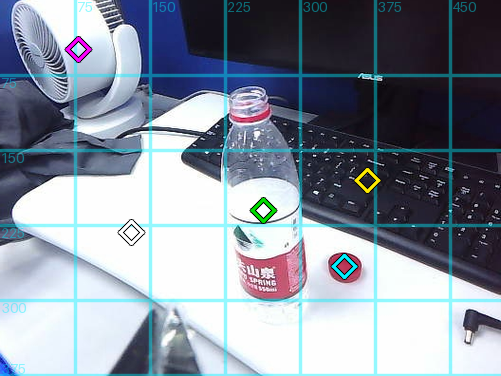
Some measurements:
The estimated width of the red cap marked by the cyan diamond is 0.032 m.
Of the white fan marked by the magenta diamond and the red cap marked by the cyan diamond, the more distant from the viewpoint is the white fan.
